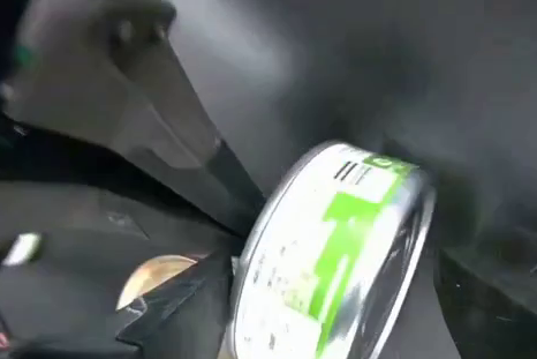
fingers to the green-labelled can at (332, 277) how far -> 1.1cm.
